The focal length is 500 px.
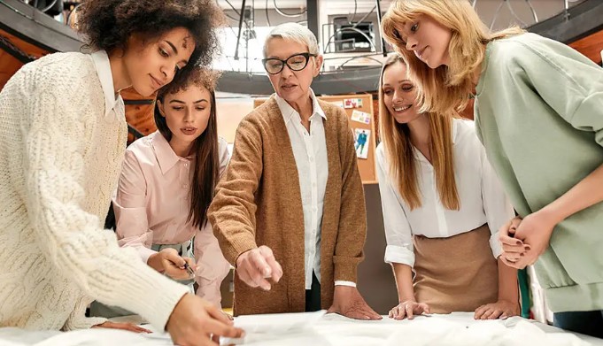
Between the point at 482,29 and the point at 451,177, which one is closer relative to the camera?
the point at 482,29

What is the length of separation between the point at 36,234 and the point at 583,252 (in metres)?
1.19

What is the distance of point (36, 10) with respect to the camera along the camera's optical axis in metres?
3.16

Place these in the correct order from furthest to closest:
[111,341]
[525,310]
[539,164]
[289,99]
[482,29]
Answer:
[525,310] → [289,99] → [482,29] → [539,164] → [111,341]

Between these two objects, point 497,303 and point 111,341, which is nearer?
point 111,341

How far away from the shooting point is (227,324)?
2.90 feet

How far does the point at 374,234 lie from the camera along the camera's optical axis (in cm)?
316

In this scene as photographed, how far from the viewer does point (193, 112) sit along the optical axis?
194 centimetres

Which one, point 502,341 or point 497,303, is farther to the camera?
point 497,303

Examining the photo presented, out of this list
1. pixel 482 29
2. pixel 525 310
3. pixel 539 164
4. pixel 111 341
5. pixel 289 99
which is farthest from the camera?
pixel 525 310

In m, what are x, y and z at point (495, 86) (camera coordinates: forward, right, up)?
(1.29, 0.50, 0.22)

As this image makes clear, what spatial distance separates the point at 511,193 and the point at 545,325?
0.34 meters

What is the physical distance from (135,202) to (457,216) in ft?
3.90

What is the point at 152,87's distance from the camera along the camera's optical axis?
1.35m

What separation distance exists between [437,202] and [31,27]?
8.82 feet

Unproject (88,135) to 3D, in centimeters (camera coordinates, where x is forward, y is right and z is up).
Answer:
(112, -47, 8)

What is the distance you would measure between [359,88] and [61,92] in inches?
132

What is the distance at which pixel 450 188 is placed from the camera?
182cm

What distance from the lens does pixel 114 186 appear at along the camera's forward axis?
1.39 meters

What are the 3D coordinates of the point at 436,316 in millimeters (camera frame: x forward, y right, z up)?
(1591, 425, -453)

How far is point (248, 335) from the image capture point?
3.96 feet

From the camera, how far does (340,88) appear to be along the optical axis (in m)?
4.26

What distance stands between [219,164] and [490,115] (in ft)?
3.51
